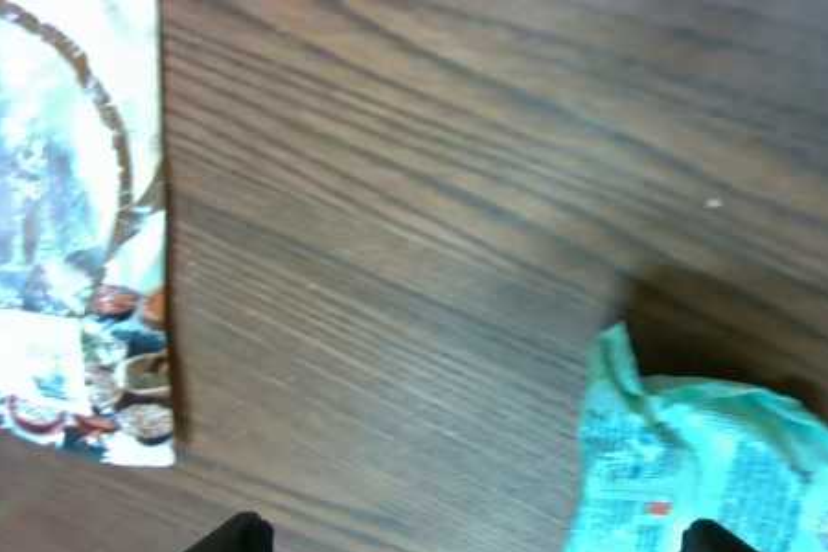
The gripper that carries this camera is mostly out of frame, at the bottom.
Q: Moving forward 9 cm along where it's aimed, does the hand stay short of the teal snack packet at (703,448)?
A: No
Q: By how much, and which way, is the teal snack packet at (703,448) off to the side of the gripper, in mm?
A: Right: 49 mm
